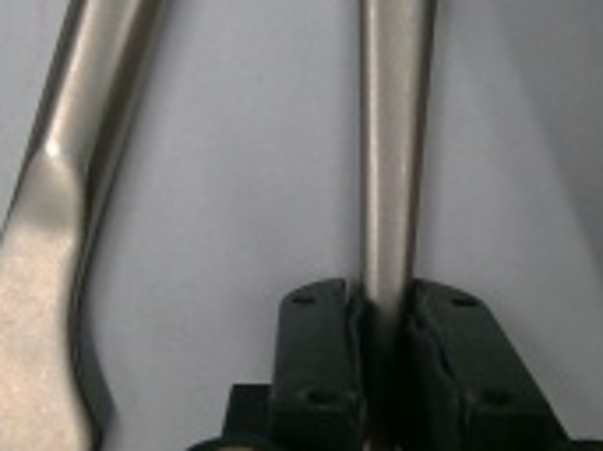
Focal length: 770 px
- camera to the spot at pixel (283, 276) distance pls
(A) 4 inches (B) 2 inches (C) 8 inches
- (A)
- Depth to the knife at (54, 269), please.
(A) 4 inches (B) 2 inches
- (A)
- How far away from the viewer does the spot at pixel (456, 118) sit?
(A) 11 inches (B) 3 inches (C) 7 inches (D) 4 inches
- (D)
- What's the straight distance from the spot at pixel (495, 273) over to the spot at pixel (594, 424)?
(A) 4 inches (B) 2 inches (C) 1 inch
- (C)
- Depth estimate for the spot at pixel (506, 33), please.
(A) 4 inches (B) 2 inches
- (A)
- From the camera, how far is the spot at pixel (495, 273)?
(A) 2 inches (B) 4 inches
- (B)
- How long would a straight line from the spot at pixel (456, 118) to the knife at (54, 269) be?
(A) 4 inches (B) 2 inches (C) 8 inches
- (B)
